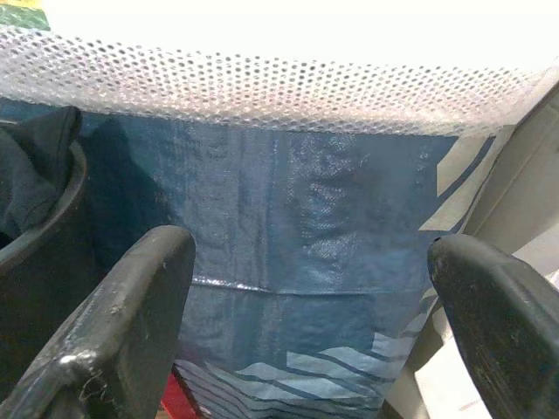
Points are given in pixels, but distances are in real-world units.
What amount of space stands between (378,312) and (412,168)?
0.195 m

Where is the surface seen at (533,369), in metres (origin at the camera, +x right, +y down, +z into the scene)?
(0.044, 0.028, 0.062)

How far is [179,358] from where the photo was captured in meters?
0.484

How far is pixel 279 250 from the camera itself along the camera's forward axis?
15.25 inches

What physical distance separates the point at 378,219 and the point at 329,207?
2.40 inches

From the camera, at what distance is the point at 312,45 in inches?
10.22

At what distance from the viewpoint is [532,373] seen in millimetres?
62

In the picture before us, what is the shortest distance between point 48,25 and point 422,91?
0.953 feet

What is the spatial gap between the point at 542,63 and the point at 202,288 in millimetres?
396

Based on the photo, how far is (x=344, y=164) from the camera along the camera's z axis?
343mm

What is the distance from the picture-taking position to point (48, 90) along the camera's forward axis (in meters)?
0.286

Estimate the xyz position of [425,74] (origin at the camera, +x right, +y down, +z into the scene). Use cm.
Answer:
(11.6, -10.9, 28.7)

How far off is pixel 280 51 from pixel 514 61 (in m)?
0.194

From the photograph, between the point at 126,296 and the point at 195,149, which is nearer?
the point at 126,296

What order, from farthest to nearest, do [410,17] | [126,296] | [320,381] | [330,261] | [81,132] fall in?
[320,381] > [330,261] > [81,132] > [410,17] > [126,296]

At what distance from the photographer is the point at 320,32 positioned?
0.254 metres

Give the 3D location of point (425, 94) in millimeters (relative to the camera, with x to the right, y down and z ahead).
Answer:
(122, -97, 302)

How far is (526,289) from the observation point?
0.220 feet

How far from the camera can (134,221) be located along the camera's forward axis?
0.370 m

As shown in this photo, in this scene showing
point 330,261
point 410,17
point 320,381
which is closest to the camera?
point 410,17

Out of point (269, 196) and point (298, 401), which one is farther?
point (298, 401)

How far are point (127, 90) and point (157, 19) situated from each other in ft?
0.213
